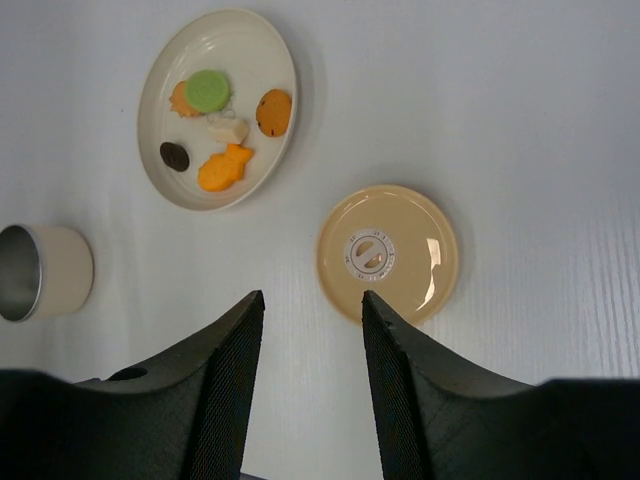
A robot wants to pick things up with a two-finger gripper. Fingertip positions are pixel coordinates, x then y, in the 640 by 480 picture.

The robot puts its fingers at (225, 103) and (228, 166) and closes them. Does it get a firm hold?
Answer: No

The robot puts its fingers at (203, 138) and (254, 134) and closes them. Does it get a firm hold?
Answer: Yes

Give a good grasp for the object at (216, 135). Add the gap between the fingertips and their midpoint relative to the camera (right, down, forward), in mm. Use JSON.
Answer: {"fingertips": [[203, 132], [253, 133]], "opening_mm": 62, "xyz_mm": [-89, -107, 379]}

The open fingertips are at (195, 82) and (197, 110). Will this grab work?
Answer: No

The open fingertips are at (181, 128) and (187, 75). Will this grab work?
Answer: Yes

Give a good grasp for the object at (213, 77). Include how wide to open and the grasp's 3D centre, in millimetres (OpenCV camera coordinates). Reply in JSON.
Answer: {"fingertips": [[199, 126], [201, 65]], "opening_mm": 63, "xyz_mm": [-121, -150, 396]}

